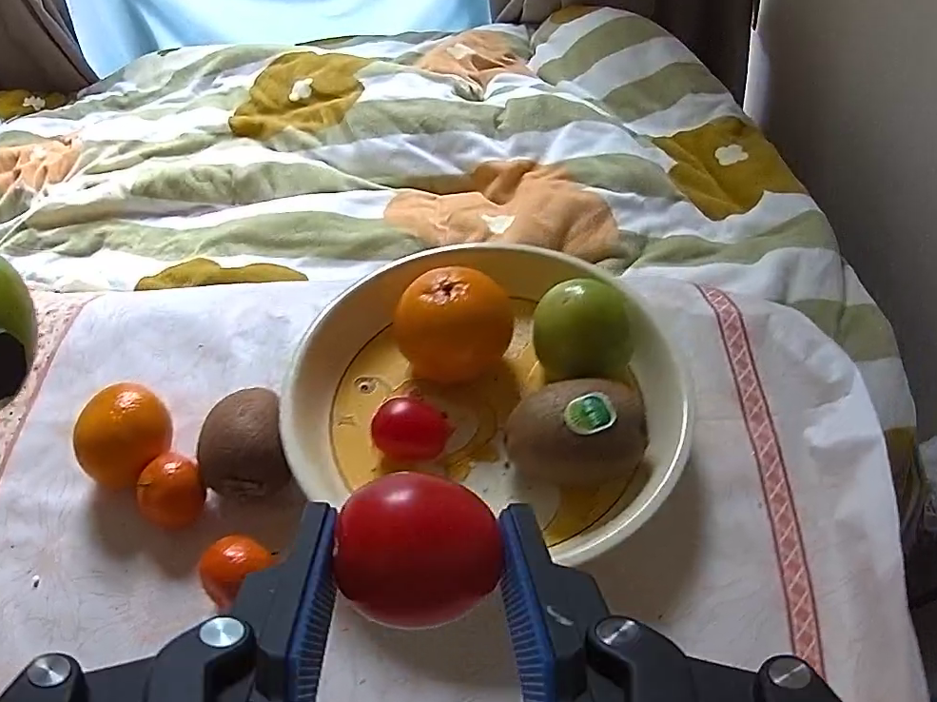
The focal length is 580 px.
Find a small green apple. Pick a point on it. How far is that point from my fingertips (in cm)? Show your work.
Where the fingertips would meet: pixel (419, 535), depth ~ 12.9 cm
Small green apple: pixel (583, 327), depth ~ 26.7 cm
Ahead = object depth - fingertip depth = 26.7 - 12.9 = 13.8 cm
Right of the fingertips ~ 7.8 cm
Down from the fingertips ~ -5.9 cm
Distance = sqrt(ahead**2 + right**2 + down**2) = sqrt(13.8**2 + 7.8**2 + (-5.9)**2) = 16.9 cm
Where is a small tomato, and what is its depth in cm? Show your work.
Position in the image: (410, 427)
Opposite edges: (378, 410), (440, 451)
Apparent size = sqrt((440 - 378)**2 + (451 - 410)**2) = 74 px
True size ~ 3.5 cm
Distance = focal length * true size / apparent size = 580 * 3.5 / 74 = 27.4 cm
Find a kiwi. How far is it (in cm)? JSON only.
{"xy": [245, 441], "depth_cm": 26.2}
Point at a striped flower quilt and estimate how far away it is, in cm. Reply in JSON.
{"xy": [320, 151], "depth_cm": 81.5}
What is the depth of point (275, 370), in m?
0.337
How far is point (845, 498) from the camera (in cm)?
23.1
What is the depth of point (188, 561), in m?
0.264
